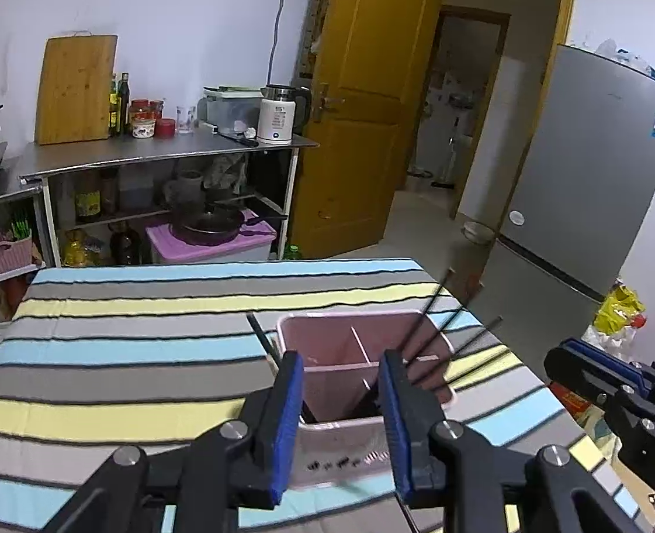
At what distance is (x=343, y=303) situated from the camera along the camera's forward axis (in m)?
0.573

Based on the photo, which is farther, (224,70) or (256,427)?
(224,70)

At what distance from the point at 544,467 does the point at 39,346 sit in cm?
51.1

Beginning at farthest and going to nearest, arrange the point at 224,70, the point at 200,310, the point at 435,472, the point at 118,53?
the point at 224,70, the point at 118,53, the point at 200,310, the point at 435,472

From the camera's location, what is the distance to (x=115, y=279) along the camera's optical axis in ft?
1.714

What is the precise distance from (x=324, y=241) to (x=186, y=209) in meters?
0.825

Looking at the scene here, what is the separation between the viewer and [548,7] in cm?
191.0

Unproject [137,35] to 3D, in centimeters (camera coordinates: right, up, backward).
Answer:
(-79.9, 95.4, -111.0)

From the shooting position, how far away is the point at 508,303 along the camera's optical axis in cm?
125.7

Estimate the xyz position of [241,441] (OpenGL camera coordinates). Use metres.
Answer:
(-0.020, -0.040, -0.075)

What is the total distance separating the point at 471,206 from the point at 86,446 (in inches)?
128.84

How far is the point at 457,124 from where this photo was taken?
378.4 cm

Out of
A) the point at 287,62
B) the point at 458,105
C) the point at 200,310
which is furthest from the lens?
the point at 458,105

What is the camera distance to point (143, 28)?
1112 millimetres

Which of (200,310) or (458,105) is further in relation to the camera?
(458,105)

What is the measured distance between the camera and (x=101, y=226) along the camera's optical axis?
4.429ft

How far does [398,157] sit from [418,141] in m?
1.621

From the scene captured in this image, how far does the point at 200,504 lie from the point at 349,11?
5.795 ft

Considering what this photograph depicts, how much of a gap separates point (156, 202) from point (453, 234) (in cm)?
227.6

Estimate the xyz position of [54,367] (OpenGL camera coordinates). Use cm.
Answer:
(-33.1, -12.0, -32.9)

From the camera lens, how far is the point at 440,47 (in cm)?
309.5

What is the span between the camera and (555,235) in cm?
106.7

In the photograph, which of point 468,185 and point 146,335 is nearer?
point 146,335
